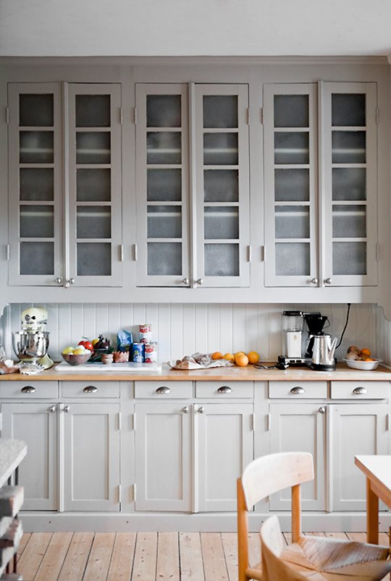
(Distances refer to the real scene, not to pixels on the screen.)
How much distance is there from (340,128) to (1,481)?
9.01ft

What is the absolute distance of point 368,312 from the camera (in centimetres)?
360

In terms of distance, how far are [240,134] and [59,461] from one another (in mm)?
2180

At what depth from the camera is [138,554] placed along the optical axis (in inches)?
112

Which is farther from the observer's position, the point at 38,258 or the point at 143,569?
the point at 38,258

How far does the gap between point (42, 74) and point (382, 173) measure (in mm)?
2116

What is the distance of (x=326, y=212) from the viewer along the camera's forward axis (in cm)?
330

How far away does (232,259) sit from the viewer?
10.9 feet

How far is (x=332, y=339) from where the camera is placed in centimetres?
329

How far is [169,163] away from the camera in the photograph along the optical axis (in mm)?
3301

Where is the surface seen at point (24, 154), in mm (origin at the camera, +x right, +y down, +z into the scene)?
(-1026, -815, 3283)

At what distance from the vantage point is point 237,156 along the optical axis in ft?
10.8

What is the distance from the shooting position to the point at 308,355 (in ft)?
11.4

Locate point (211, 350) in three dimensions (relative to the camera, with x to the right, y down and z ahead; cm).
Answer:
(10, 39, 359)

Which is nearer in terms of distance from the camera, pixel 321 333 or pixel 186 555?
pixel 186 555

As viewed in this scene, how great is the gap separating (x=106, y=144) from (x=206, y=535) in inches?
92.3

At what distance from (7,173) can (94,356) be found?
4.04 ft

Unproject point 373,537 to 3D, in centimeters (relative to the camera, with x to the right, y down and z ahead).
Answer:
(65, 90, 200)

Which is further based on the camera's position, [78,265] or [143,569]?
[78,265]

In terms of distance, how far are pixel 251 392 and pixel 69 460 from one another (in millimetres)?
1106

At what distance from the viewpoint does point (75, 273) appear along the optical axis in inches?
130
